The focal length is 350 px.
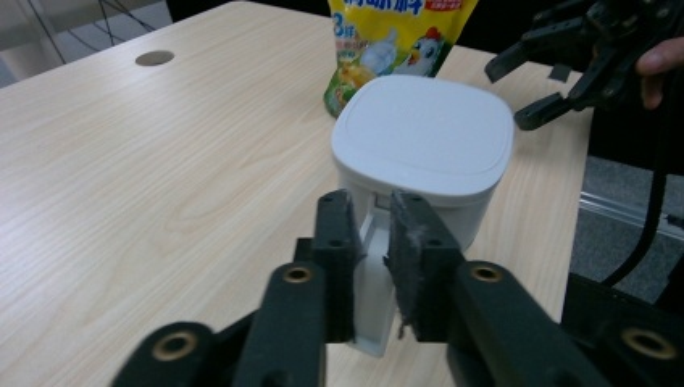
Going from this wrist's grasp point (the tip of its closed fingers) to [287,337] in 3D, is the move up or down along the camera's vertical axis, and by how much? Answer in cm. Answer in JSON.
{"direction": "down", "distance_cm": 1.6}

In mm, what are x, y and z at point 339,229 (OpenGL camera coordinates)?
(0, -9, -86)

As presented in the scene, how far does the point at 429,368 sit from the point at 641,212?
1.373 meters

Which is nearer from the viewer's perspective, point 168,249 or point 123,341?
point 123,341

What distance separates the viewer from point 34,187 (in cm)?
27.6

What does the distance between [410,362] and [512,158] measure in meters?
0.215

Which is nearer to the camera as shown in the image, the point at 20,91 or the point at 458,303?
the point at 458,303

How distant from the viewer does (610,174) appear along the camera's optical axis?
1297mm

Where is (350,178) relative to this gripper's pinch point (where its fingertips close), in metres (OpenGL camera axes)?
(-0.007, 0.012, -0.015)

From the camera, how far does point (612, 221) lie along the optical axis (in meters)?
1.133

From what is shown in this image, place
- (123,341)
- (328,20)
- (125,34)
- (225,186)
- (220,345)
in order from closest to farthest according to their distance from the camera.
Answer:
(220,345) → (123,341) → (225,186) → (328,20) → (125,34)

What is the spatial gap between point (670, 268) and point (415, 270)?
4.437 ft

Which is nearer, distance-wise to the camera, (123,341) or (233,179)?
(123,341)

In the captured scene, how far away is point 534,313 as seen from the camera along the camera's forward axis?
5.9 cm

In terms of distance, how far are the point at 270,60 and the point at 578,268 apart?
1026mm

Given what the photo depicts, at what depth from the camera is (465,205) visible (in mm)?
130

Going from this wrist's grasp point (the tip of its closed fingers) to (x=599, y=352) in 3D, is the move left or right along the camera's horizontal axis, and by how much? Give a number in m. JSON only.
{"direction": "right", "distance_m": 0.033}

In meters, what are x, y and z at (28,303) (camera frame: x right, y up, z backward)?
(-0.184, -0.066, -0.205)

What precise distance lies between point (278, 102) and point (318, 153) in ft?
0.339

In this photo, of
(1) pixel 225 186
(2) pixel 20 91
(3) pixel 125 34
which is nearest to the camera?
(1) pixel 225 186

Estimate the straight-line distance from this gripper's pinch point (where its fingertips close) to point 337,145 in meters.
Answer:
0.040

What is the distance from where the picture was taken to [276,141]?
331 mm

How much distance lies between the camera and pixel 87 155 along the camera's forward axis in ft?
1.008

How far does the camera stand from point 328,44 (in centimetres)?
50.8

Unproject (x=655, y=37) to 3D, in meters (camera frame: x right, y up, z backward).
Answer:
(0.238, 0.117, -0.262)

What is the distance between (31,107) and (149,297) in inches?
11.93

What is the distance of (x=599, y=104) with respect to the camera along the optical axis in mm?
285
